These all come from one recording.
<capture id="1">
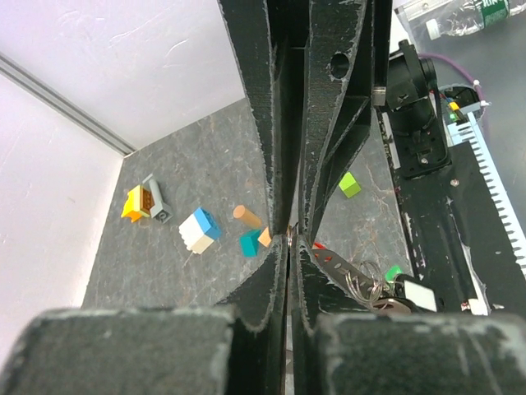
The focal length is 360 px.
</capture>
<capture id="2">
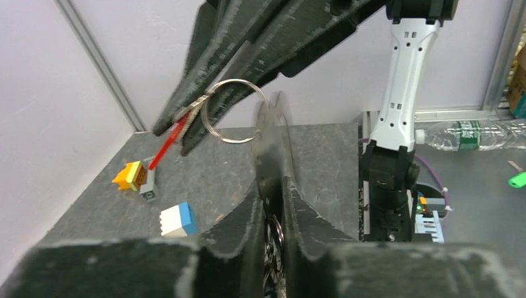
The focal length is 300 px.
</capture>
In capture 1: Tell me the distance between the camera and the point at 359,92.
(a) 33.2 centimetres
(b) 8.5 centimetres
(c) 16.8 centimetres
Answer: c
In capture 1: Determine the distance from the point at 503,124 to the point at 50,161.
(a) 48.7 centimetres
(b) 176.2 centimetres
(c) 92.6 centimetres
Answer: c
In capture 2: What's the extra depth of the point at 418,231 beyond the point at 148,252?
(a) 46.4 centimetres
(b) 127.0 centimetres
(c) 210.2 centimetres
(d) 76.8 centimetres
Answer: a
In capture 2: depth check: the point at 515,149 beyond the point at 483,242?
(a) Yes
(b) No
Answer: a
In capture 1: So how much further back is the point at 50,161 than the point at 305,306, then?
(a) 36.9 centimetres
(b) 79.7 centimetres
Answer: b
